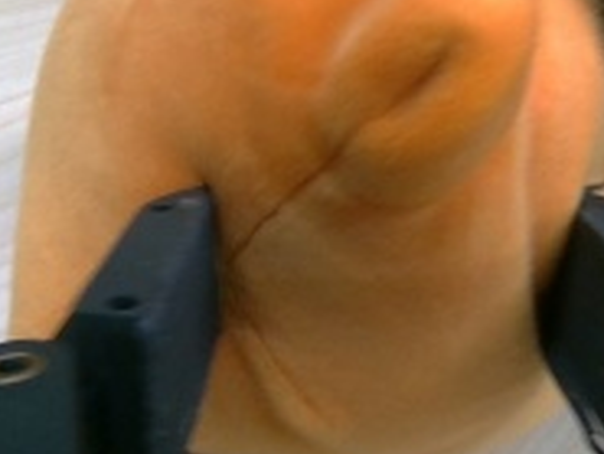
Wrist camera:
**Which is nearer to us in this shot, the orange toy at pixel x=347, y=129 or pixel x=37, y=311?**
The orange toy at pixel x=347, y=129.

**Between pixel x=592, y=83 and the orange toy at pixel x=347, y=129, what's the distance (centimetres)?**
3.5 centimetres.

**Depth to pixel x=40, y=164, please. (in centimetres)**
11.0 centimetres.

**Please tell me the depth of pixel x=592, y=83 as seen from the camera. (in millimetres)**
90 millimetres.

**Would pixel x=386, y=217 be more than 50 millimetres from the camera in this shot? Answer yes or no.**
Yes.

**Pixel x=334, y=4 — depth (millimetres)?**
79 millimetres.

